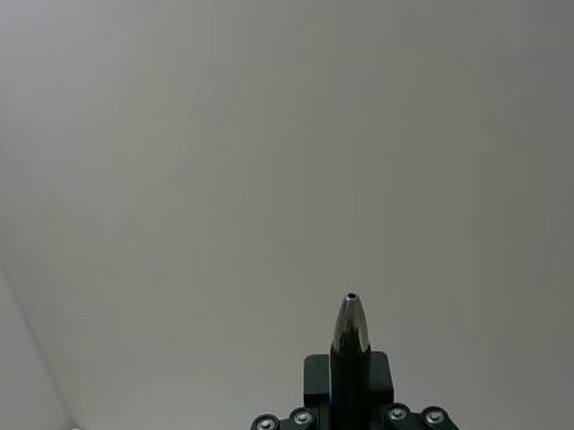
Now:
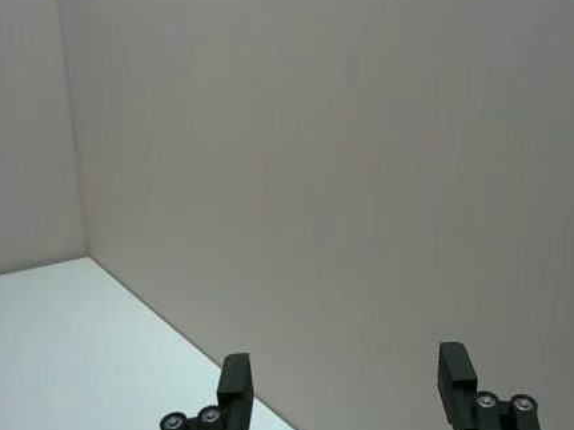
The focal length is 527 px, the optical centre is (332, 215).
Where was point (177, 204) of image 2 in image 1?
[133, 350]
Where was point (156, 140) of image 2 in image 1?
[96, 300]
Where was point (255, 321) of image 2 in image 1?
[232, 429]
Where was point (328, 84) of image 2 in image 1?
[208, 211]
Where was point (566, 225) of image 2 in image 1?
[408, 260]
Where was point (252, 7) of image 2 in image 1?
[131, 169]
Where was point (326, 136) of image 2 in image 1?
[224, 251]
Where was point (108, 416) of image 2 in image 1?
out of view
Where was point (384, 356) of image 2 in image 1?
hidden
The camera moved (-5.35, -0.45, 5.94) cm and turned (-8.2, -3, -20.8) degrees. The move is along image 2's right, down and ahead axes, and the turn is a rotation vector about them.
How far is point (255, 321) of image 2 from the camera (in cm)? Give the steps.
Match in image 1: (232, 429)
Lens distortion: small
Corrected for the turn = (232, 429) rotated by (8.2, 3, 20.8) degrees = (211, 304)
Parallax in x = 211 - 255 = -44 px
Pixels from centre = 211 - 332 = -121 px
Depth = (focal length × move right - pixels from centre × move ahead) / parallax = (527 × (-5.35) - (-121) × 5.94) / (-44) = (-2819.45 - (-718.74)) / (-44) = -2100.71 / (-44) = 47.7 cm
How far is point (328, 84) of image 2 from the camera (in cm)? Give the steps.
Match in image 1: (208, 211)
Lens distortion: small
Corrected for the turn = (208, 211) rotated by (8.2, 3, 20.8) degrees = (258, 98)
Parallax in x = 258 - 328 = -70 px
Pixels from centre = 258 - 332 = -74 px
Depth = (focal length × move right - pixels from centre × move ahead) / parallax = (527 × (-5.35) - (-74) × 5.94) / (-70) = (-2819.45 - (-439.56)) / (-70) = -2379.89 / (-70) = 34.0 cm
